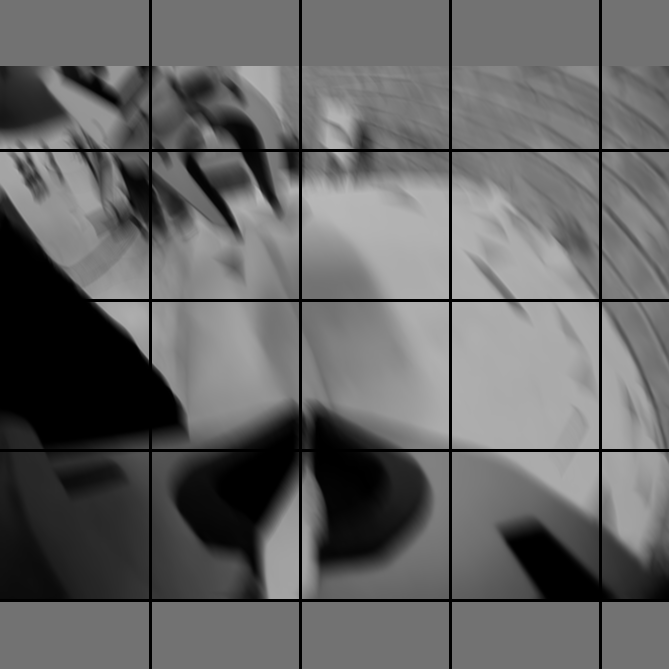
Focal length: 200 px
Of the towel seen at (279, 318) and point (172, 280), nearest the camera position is the towel seen at (279, 318).
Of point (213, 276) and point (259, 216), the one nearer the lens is point (213, 276).
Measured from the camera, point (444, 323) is 17 cm away.
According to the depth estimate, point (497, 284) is 20 cm from the camera.
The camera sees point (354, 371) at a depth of 14 cm.
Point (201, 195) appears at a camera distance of 12 cm.
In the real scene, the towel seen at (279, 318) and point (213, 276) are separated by 9 cm, point to point.
